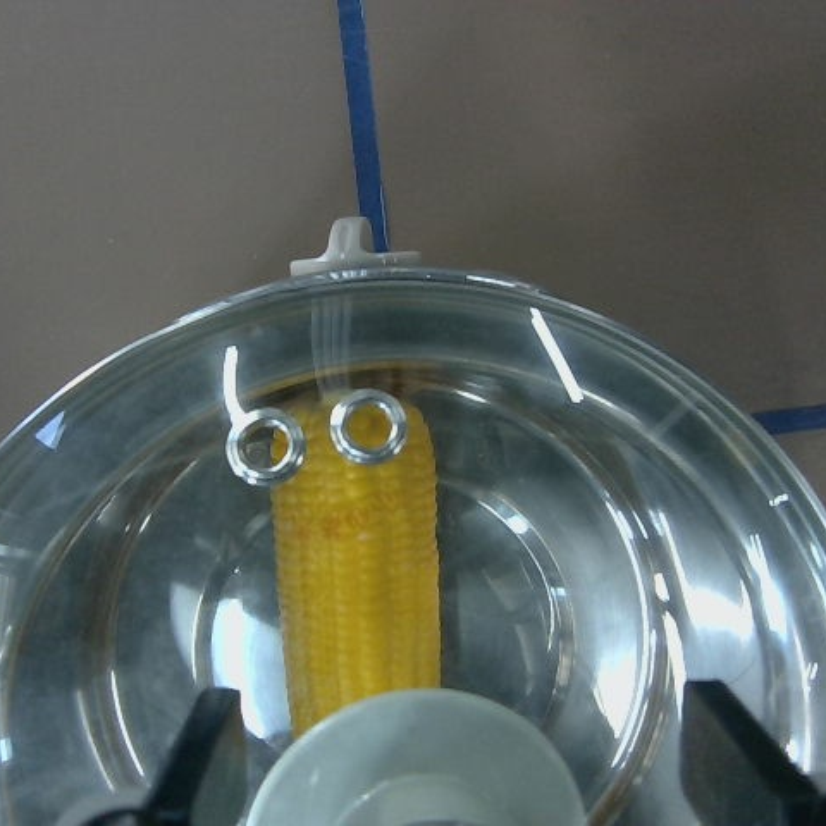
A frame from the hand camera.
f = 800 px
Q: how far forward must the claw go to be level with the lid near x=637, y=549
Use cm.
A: Approximately 10.1 centimeters.
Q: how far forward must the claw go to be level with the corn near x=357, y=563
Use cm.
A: Approximately 7.4 centimeters.
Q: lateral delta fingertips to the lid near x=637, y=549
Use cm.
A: Right by 6.6 centimeters.
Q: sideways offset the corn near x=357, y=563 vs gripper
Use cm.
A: Left by 2.4 centimeters.
